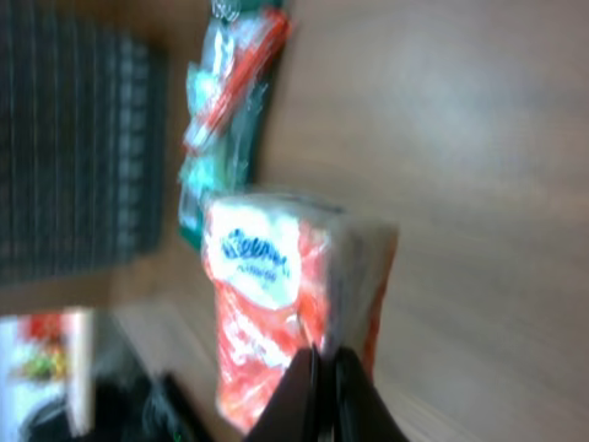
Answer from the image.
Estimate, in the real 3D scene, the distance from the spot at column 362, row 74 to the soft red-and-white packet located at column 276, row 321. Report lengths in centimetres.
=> 22.3 cm
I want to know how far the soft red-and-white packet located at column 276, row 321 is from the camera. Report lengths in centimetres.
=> 10.6 cm
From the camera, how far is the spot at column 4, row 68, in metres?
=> 0.501 m
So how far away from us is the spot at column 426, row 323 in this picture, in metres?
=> 0.237 m
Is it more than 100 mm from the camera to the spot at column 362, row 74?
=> yes
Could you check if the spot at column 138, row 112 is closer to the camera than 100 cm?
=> yes
